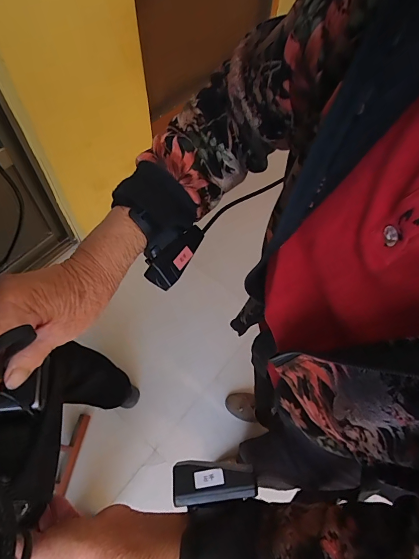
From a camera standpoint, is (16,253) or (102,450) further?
(16,253)

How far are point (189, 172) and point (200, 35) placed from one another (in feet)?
4.977

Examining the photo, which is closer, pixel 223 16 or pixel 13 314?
pixel 13 314

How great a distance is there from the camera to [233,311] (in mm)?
1321

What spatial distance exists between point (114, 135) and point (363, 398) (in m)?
1.321

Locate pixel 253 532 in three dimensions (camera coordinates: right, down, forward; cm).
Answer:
(3.2, 18.2, 25.1)

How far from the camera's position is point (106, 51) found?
1037mm

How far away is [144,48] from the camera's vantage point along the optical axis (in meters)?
1.236

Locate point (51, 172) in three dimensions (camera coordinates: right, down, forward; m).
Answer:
(-0.543, -0.368, 1.200)

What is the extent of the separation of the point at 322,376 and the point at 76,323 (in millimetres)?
193

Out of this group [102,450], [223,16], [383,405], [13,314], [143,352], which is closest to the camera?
[383,405]

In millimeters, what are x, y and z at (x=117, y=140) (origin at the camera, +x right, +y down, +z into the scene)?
(-348, -527, 1317)

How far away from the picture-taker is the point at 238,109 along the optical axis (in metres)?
0.307

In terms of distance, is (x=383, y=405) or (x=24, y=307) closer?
(x=383, y=405)

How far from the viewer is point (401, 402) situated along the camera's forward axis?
0.601 feet

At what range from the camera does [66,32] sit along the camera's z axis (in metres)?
0.856

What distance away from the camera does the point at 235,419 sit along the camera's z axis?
1.191 meters

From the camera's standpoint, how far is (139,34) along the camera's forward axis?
1.161 metres

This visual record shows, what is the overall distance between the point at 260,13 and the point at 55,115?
1.280 meters

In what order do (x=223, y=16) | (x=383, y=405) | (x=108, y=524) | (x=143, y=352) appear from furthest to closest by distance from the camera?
(x=223, y=16), (x=143, y=352), (x=108, y=524), (x=383, y=405)

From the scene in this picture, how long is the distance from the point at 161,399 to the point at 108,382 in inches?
9.26

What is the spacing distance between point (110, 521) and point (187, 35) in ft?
5.451

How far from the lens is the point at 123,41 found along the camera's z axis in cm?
108.9
